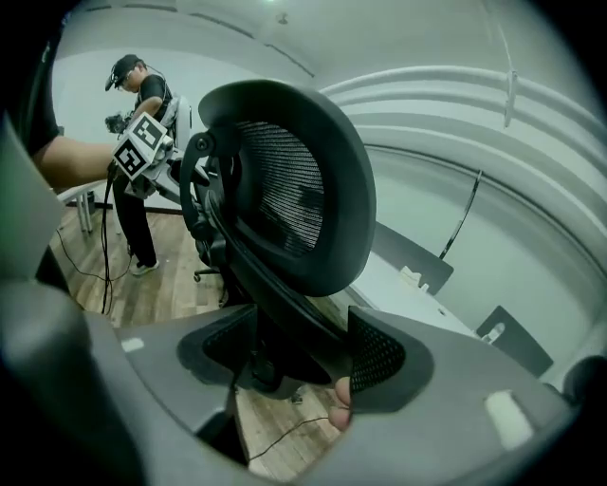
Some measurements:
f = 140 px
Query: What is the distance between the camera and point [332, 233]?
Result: 10.1 centimetres.
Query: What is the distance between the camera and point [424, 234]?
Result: 103.7 centimetres.
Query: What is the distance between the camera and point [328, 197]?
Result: 9.6 centimetres.
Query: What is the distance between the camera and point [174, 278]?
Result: 101.5 centimetres.
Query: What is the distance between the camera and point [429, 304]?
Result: 66.9 centimetres.
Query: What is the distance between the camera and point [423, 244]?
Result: 104.3 centimetres.
